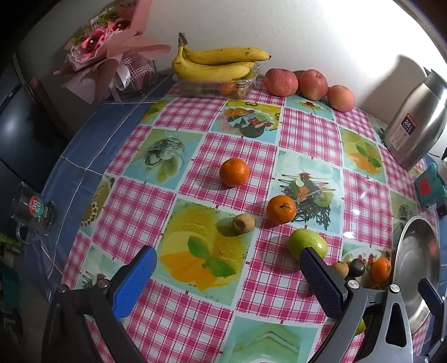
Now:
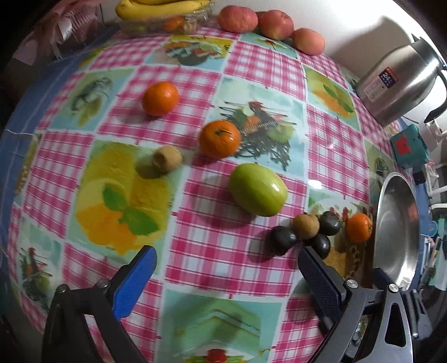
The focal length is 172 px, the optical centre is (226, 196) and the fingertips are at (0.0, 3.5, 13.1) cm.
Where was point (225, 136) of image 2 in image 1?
[287, 210]
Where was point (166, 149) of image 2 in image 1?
[244, 216]
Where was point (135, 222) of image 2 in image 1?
[216, 267]
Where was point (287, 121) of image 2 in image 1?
[328, 188]
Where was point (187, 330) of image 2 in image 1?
[245, 347]
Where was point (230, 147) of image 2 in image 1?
[290, 217]
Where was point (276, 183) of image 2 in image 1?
[320, 242]
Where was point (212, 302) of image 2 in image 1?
[267, 326]
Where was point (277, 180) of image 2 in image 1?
[321, 240]
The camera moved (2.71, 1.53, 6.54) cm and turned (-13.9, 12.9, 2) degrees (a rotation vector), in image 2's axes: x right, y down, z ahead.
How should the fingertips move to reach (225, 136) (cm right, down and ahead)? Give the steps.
Match in image 1: (287, 210)
Lens distortion: too large to triangulate
Depth ≈ 13.8 cm
Right of the camera ≈ -0.1 cm
Down from the camera ≈ -5.0 cm
Offset = (right, down, depth) - fingertips = (-0.1, -5.0, 13.8) - (0.0, 3.5, 13.1) = (-0.1, -8.5, 0.7) cm
Between the fingers? no
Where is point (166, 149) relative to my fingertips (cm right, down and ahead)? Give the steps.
Match in image 1: (244, 216)
Lens distortion: too large to triangulate
Depth ≈ 13.6 cm
Right of the camera ≈ -5.1 cm
Down from the camera ≈ -4.0 cm
Offset = (right, down, depth) - fingertips = (-5.1, -4.0, 13.6) - (0.0, 3.5, 13.1) = (-5.1, -7.5, 0.5) cm
Between the fingers? no
